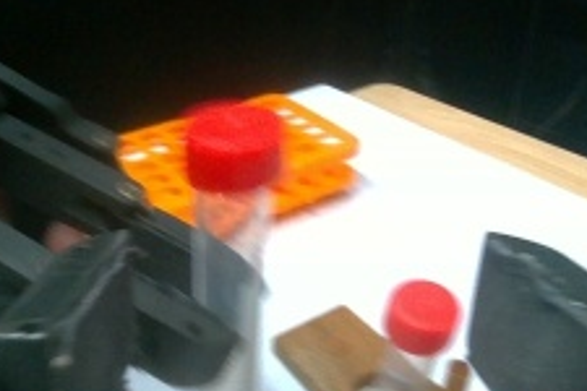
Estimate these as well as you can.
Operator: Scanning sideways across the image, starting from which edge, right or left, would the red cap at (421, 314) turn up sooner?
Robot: Right.
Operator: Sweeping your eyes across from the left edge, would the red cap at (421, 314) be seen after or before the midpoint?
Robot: After.
